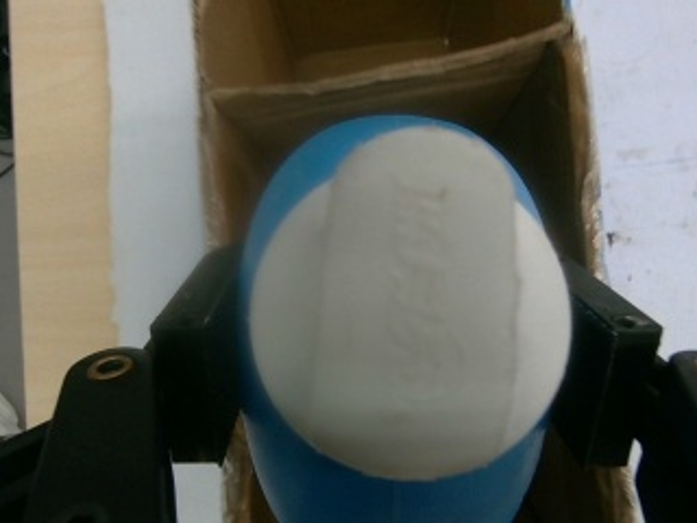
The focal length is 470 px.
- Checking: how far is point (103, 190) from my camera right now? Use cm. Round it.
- ~32 cm
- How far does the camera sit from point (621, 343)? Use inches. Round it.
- ~3 in
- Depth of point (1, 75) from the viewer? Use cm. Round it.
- ~98 cm
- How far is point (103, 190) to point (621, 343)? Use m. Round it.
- ~0.33 m
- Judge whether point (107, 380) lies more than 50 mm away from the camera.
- Yes
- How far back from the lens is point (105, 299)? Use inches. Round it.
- ~12 in
